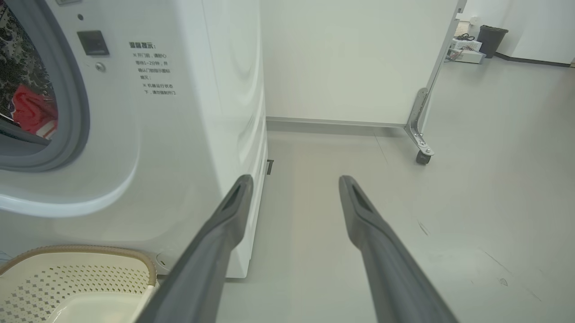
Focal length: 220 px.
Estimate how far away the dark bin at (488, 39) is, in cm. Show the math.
Actual size ≈ 22.2 cm
Endpoints: (479, 33), (498, 45)
Size in pixels = √((498 − 479)² + (45 − 33)²) = 22 px
Distance = focal length × actual size ÷ size in pixels = 220 × 22.2 ÷ 22 = 222.0 cm
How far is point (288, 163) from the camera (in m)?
0.756
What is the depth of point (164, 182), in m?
0.261
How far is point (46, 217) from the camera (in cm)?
31.1
